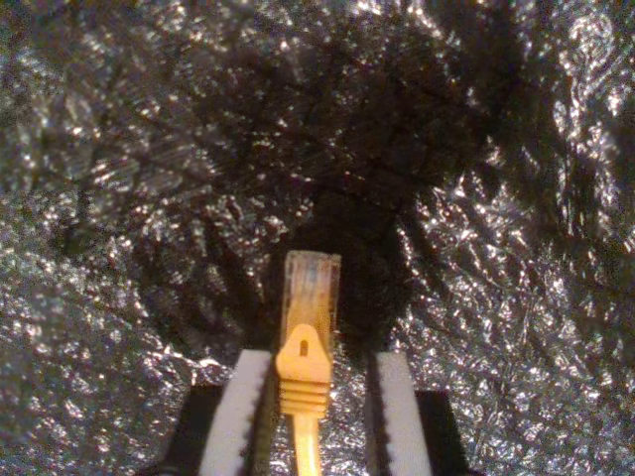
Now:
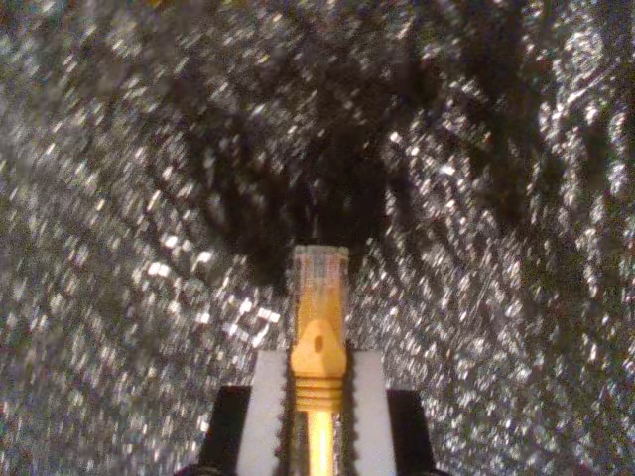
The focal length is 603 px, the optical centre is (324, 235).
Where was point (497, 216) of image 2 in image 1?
[527, 234]
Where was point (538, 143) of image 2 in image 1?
[559, 146]
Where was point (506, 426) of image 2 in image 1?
[584, 452]
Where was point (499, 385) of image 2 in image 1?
[567, 411]
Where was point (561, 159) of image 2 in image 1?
[589, 158]
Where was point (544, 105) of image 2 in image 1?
[557, 103]
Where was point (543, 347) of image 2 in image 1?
[608, 365]
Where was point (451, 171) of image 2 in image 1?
[464, 194]
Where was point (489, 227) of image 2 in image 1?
[520, 247]
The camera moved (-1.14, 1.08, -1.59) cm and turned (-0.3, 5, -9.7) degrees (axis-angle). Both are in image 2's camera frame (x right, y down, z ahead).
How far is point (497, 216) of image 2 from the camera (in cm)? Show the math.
In image 1: (527, 234)
Lens distortion: small
With the camera's turn undone = (527, 234) rotated by (0.3, -5, 9.7) degrees = (468, 260)
Disparity in y = 260 - 216 = 44 px
Pixels from centre = 260 - 235 = 25 px
Depth = (focal length × move down - pixels from centre × move ahead) / disparity = (603 × 1.08 - 25 × (-1.59)) / 44 = (651.24 - (-39.75)) / 44 = 690.99 / 44 = 15.7 cm
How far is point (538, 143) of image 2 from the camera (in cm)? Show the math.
In image 1: (559, 146)
Lens distortion: small
With the camera's turn undone = (559, 146) rotated by (0.3, -5, 9.7) degrees = (512, 181)
Disparity in y = 181 - 143 = 38 px
Pixels from centre = 181 - 235 = -54 px
Depth = (focal length × move down - pixels from centre × move ahead) / disparity = (603 × 1.08 - (-54) × (-1.59)) / 38 = (651.24 - 85.86) / 38 = 565.38 / 38 = 14.9 cm
